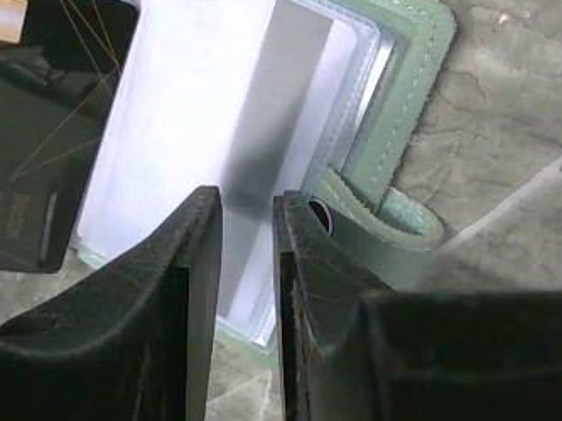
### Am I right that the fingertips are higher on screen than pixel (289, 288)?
Yep.

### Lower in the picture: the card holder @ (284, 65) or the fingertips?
The fingertips are lower in the picture.

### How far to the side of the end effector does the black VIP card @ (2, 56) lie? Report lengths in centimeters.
That's 5.8 cm left.

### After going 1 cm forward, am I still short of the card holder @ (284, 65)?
yep

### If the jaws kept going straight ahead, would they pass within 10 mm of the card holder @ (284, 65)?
nope

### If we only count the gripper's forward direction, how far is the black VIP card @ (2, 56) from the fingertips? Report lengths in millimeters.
Around 24 mm forward.

